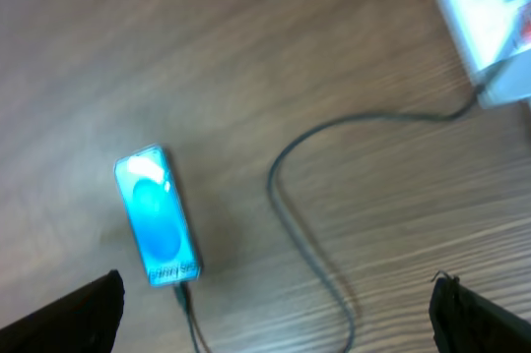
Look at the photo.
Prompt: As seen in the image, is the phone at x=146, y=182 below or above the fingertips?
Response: above

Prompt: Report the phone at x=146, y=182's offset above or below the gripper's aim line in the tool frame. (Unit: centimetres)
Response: 8.1 centimetres down

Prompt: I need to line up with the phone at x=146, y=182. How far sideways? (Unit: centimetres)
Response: 14.5 centimetres to the left

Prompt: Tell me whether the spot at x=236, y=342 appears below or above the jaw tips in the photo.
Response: below

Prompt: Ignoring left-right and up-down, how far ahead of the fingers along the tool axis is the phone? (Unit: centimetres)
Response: approx. 24.1 centimetres

